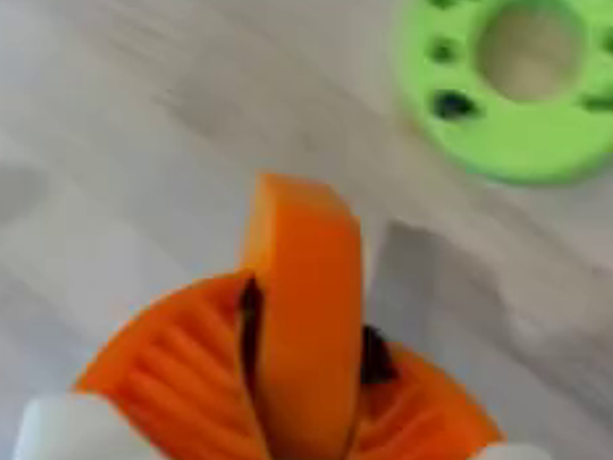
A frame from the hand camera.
The distance from the camera to the point at x=14, y=358 comes out to 0.386 metres.
The point at x=172, y=377 and the point at x=14, y=358 sit about 0.236 metres from each other.
Weighing the point at x=172, y=377 against the point at x=182, y=59 for camera distance, the nearer is the point at x=172, y=377.
